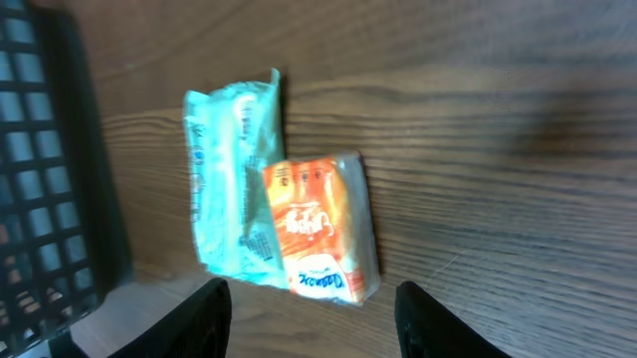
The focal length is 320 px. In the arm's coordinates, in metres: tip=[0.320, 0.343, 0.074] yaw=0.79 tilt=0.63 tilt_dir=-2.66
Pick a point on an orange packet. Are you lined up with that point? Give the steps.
Orange packet: pixel (317, 188)
Spot straight below the gripper: (412, 214)
Offset right in the image ≈ -0.039 m
Offset up in the image ≈ 0.014 m
Image right, in the arm's axes = (cos(yaw), sin(yaw)) = (cos(0.79), sin(0.79)) = (0.704, 0.710)
Image up, in the arm's axes = (-sin(yaw), cos(yaw)) = (-0.710, 0.704)
Move = offset right × image right + offset up × image up = -0.039 × (0.704, 0.710) + 0.014 × (-0.710, 0.704) = (-0.037, -0.018) m
New position = tip + move = (0.320, 0.343) + (-0.037, -0.018) = (0.283, 0.325) m
Distance to move = √((-0.037)² + (-0.018)²) = 0.041 m
Lined up (within 0.02 m)? 0.041 ≥ 0.02, so no
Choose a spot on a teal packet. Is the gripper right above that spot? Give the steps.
Teal packet: pixel (231, 115)
Spot straight below the gripper: (412, 214)
Offset right in the image ≈ -0.104 m
Offset up in the image ≈ 0.046 m
Image right, in the arm's axes = (cos(yaw), sin(yaw)) = (cos(0.79), sin(0.79)) = (0.704, 0.710)
Image up, in the arm's axes = (-sin(yaw), cos(yaw)) = (-0.710, 0.704)
Move = offset right × image right + offset up × image up = -0.104 × (0.704, 0.710) + 0.046 × (-0.710, 0.704) = (-0.106, -0.041) m
New position = tip + move = (0.320, 0.343) + (-0.106, -0.041) = (0.214, 0.302) m
Distance to move = √((-0.106)² + (-0.041)²) = 0.114 m
Lined up (within 0.02 m)? 0.114 ≥ 0.02, so no
